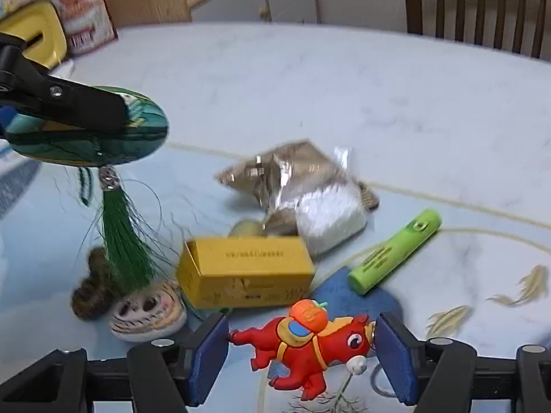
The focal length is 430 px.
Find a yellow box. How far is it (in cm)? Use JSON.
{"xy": [245, 270], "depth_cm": 23.9}
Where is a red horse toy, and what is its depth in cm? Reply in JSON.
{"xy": [305, 346], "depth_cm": 14.1}
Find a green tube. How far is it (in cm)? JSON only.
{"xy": [393, 256], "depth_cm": 27.1}
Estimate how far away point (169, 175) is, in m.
0.383
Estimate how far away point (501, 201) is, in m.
0.310
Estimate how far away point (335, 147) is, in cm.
37.9
